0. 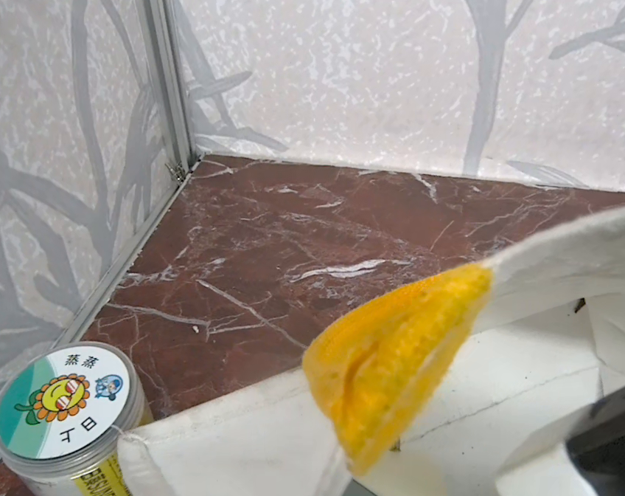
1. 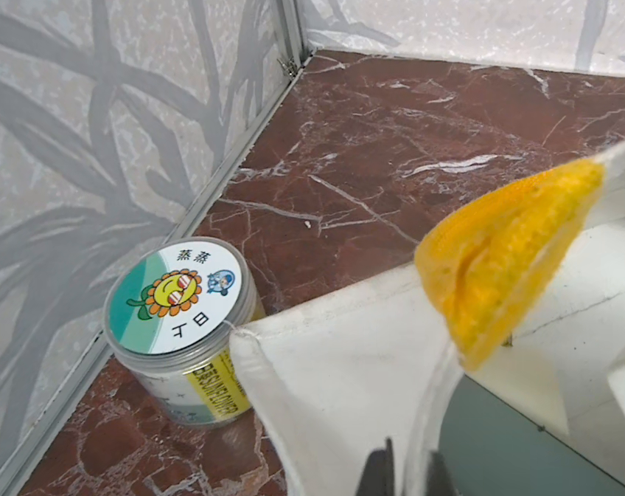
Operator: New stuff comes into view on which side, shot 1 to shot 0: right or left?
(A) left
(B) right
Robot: B
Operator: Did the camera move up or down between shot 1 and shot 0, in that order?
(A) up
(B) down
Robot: A
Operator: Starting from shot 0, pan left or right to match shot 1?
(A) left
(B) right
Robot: A
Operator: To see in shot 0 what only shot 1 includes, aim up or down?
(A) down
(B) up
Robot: A
